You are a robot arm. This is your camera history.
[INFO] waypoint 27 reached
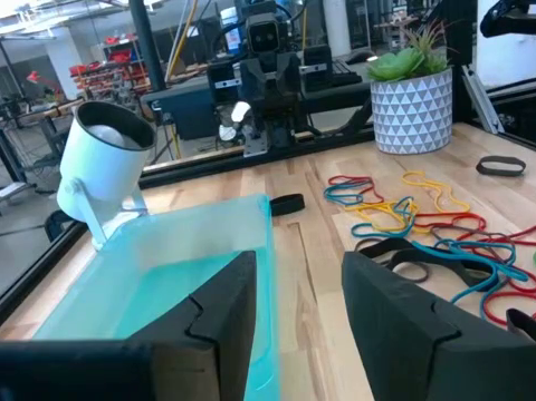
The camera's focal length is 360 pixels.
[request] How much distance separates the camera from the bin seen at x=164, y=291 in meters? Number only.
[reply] 0.320
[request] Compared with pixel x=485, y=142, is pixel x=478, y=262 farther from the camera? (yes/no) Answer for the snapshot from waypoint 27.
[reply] no
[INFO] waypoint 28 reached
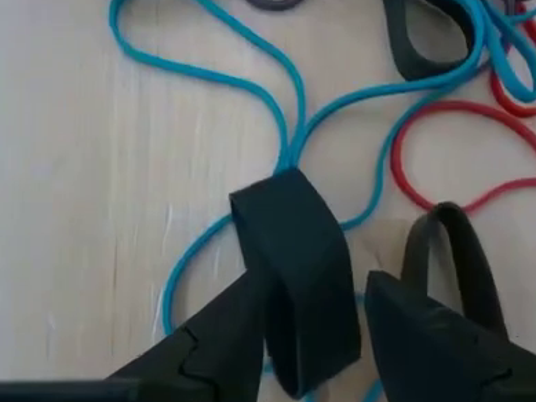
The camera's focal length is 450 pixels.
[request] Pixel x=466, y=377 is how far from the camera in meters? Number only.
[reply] 0.060
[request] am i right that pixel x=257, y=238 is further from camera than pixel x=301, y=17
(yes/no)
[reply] no
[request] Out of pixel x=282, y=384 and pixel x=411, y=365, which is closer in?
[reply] pixel x=411, y=365
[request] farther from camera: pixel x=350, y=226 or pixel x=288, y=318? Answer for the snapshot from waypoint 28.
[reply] pixel x=350, y=226
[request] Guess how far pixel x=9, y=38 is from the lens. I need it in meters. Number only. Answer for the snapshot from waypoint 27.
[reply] 3.213
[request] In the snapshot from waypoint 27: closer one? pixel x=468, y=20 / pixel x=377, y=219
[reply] pixel x=377, y=219
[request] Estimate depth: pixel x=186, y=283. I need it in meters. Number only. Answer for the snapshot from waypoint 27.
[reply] 0.324
